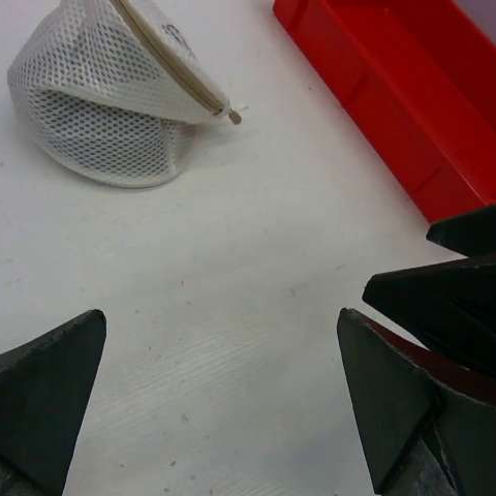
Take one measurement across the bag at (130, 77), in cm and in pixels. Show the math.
Actual size ≈ 14.2 cm
Edge pixels: (45, 150), (181, 35)
Apparent size = √((181 − 45)² + (150 − 35)²) = 178 px
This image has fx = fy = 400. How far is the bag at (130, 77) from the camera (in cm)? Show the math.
Depth = focal length × actual size ÷ apparent size = 400 × 14.2 ÷ 178 = 31.9 cm
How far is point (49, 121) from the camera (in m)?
0.304
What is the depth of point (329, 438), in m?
0.312
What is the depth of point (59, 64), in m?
0.284
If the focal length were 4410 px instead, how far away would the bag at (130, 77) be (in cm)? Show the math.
Depth = focal length × actual size ÷ apparent size = 4410 × 14.2 ÷ 178 = 351.8 cm
